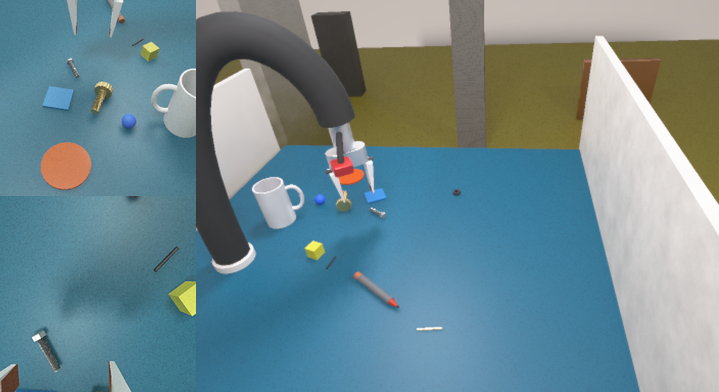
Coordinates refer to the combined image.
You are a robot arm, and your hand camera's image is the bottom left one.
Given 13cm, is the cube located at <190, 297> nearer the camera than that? no
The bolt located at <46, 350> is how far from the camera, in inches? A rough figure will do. 8in
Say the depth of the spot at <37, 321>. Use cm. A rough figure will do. 22cm
